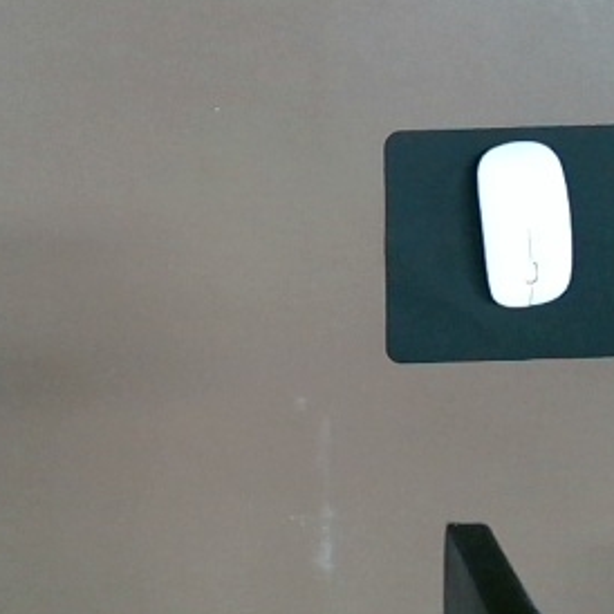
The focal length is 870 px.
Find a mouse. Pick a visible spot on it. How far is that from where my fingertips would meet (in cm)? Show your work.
Where the fingertips would meet: pixel (192, 542), depth ≈ 16.4 cm
Mouse: pixel (525, 216), depth ≈ 57.3 cm
Forward = object depth - fingertip depth = 57.3 - 16.4 = 40.9 cm
Right of the fingertips ≈ 19.4 cm
Down from the fingertips ≈ -6.1 cm
Total distance = √(forward² + right² + down²) = √(40.9² + 19.4² + (-6.1)²) = 45.7 cm
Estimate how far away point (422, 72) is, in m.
0.577
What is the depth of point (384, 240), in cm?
59.6
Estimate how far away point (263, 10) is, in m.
0.570
